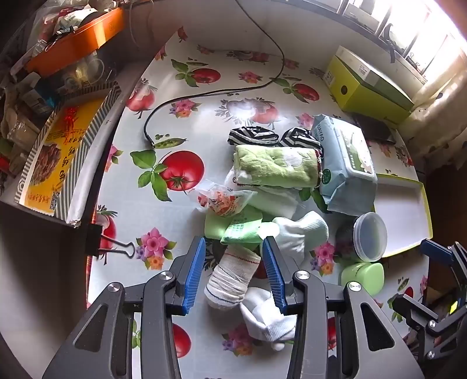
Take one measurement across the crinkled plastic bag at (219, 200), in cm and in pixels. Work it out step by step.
Physical size ≈ 3.7 cm
Endpoints: (216, 214), (223, 185)
Size in pixels = sqrt((223 - 216)^2 + (214 - 185)^2) = 30 px
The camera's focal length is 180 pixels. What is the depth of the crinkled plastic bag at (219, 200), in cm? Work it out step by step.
Depth = focal length * physical size / size in pixels = 180 * 3.7 / 30 = 22.2 cm
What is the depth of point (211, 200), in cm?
21.0
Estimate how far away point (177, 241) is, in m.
0.228
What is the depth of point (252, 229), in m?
0.187
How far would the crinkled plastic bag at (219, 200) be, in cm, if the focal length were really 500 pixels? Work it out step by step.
Depth = focal length * physical size / size in pixels = 500 * 3.7 / 30 = 61.7 cm
